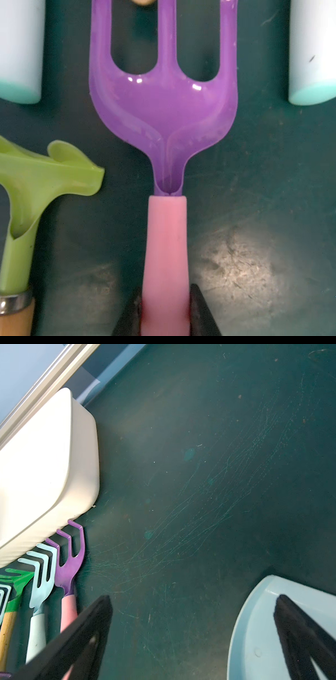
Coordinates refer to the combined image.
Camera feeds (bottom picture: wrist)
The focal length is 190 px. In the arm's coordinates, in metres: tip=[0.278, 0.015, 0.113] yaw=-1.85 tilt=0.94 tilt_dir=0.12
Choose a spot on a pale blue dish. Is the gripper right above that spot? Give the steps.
Pale blue dish: at (254, 620)
Where the gripper would land: (240, 601)
Offset right in the image: about 0.013 m
Offset up in the image: about -0.014 m
Image right, in the arm's axes = (cos(yaw), sin(yaw)) = (cos(-1.85), sin(-1.85)) = (-0.276, -0.961)
Image up, in the arm's axes = (-sin(yaw), cos(yaw)) = (0.961, -0.276)
Move = offset right * image right + offset up * image up = 0.013 * (-0.276, -0.961) + (-0.014) * (0.961, -0.276) = (-0.017, -0.009) m
Goal = tip + move = (0.278, 0.015) + (-0.017, -0.009) = (0.261, 0.006) m
Distance to move = sqrt((-0.017)^2 + (-0.009)^2) = 0.019 m
Lined up (within 0.02 m)? 0.019 < 0.02, so yes
